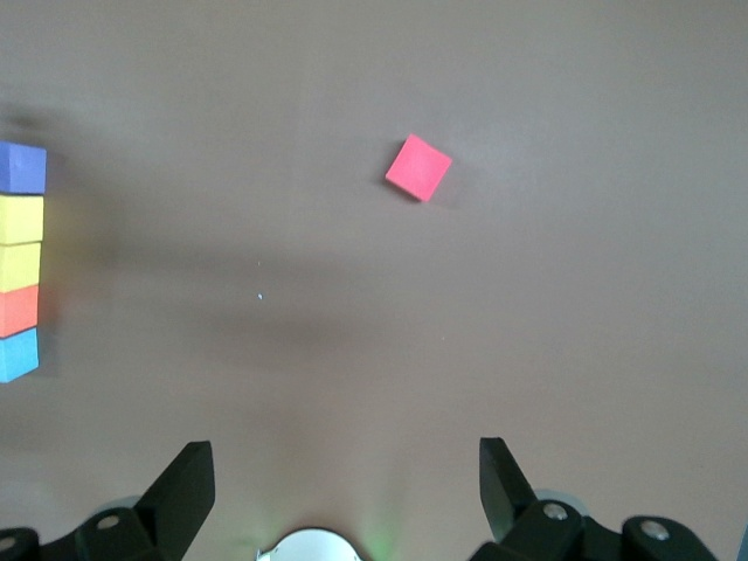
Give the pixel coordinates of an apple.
I don't see an apple.
